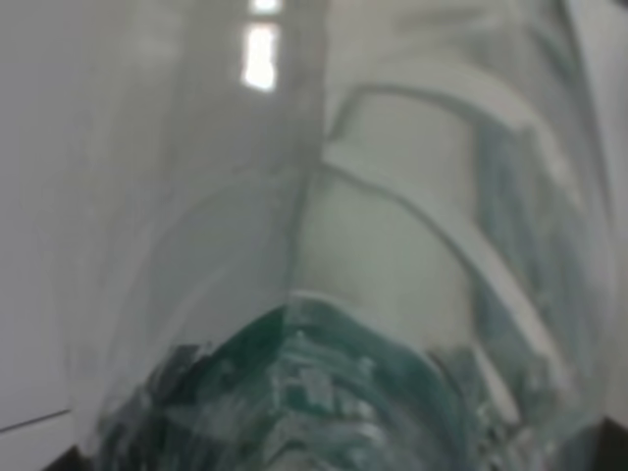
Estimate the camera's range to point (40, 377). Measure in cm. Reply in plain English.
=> 27.7 centimetres.
